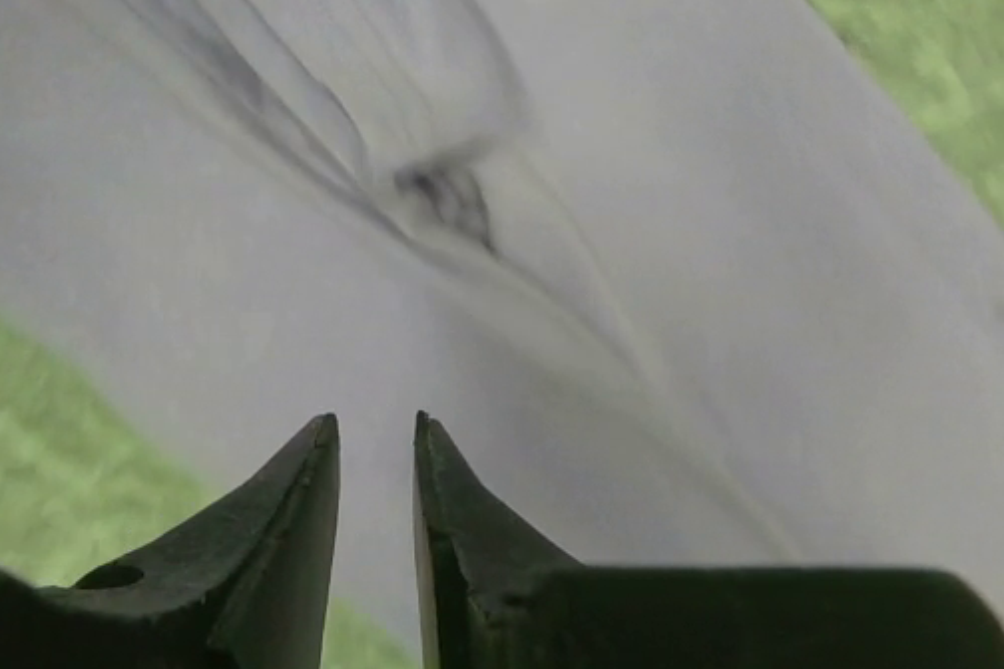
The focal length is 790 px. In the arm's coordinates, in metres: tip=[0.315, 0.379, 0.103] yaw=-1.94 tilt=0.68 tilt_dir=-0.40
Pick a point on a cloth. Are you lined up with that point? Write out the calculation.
Cloth: at (495, 148)
Spot straight below the gripper: (379, 350)
Offset right in the image ≈ 0.031 m
Offset up in the image ≈ 0.057 m
Image right, in the arm's axes = (cos(yaw), sin(yaw)) = (cos(-1.94), sin(-1.94)) = (-0.361, -0.933)
Image up, in the arm's axes = (-sin(yaw), cos(yaw)) = (0.933, -0.361)
Move = offset right × image right + offset up × image up = 0.031 × (-0.361, -0.933) + 0.057 × (0.933, -0.361) = (0.042, -0.050) m
New position = tip + move = (0.315, 0.379) + (0.042, -0.050) = (0.357, 0.329) m
Distance to move = √(0.042² + (-0.050)²) = 0.065 m
Lined up (within 0.02 m)? 0.065 ≥ 0.02, so no
